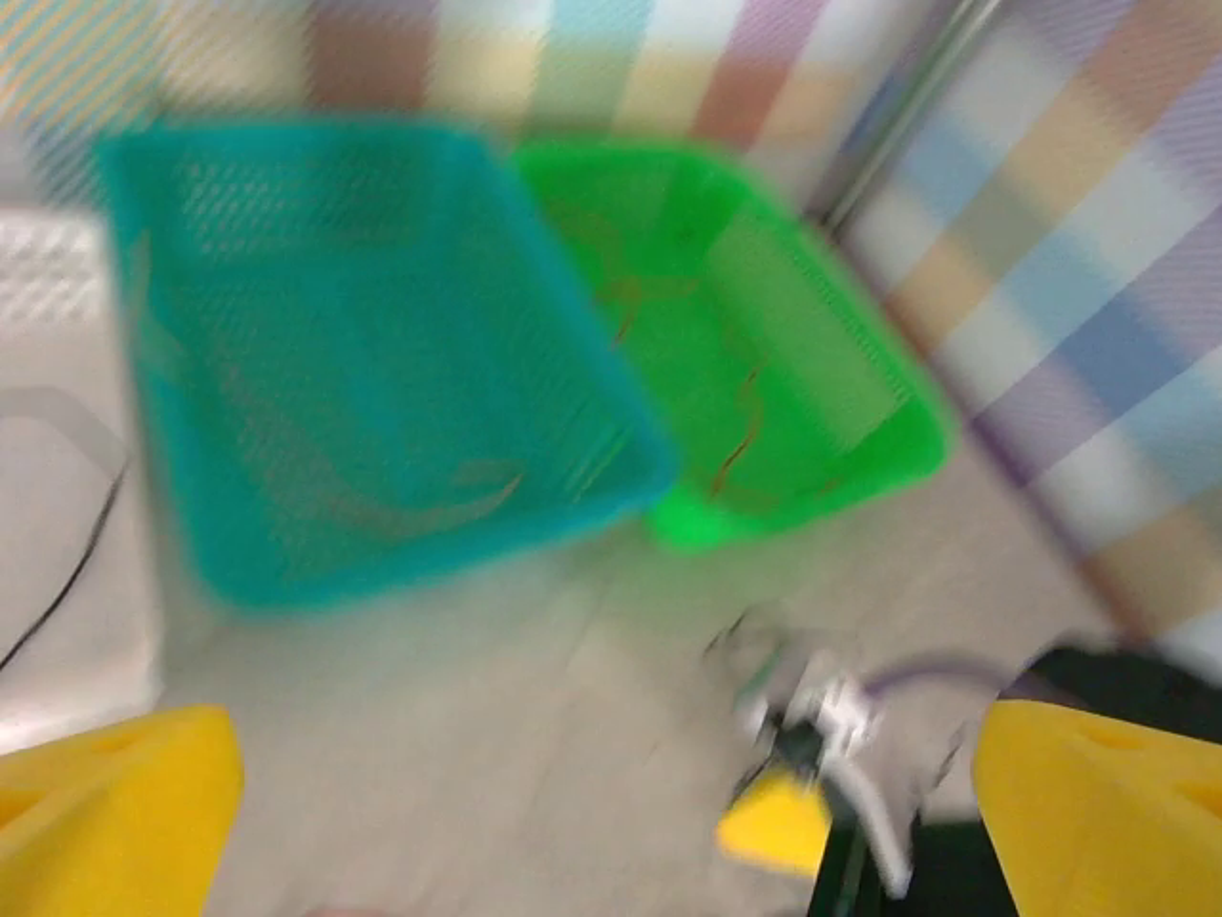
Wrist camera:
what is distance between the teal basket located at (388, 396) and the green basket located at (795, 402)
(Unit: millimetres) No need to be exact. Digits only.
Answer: 346
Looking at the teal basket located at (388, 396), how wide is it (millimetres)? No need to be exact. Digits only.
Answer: 270
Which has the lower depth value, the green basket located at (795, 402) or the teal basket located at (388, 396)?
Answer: teal basket
